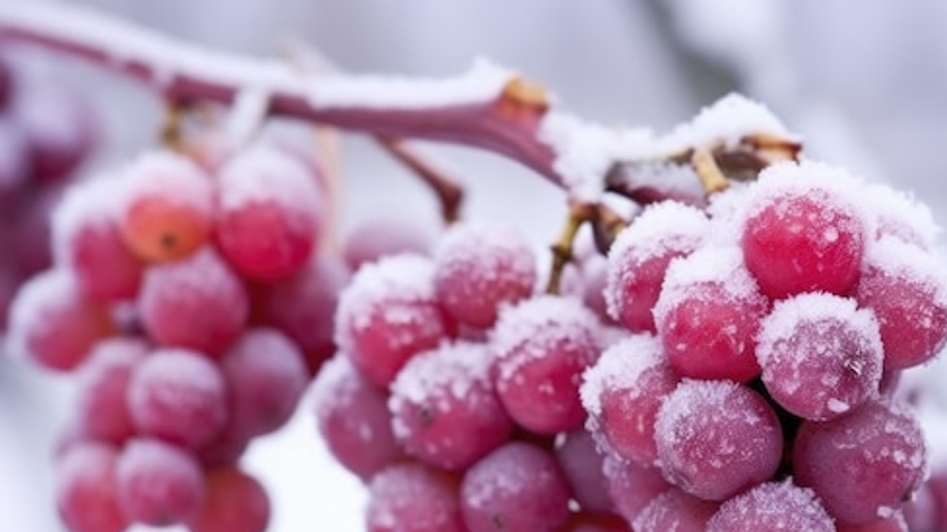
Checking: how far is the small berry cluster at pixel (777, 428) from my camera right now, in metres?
Approx. 0.234 metres
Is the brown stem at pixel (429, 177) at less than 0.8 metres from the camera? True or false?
True
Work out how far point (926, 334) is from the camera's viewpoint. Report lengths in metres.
Approx. 0.231 metres
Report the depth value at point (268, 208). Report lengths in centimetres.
Approx. 31.3 centimetres
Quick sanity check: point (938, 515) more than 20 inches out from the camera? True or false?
False
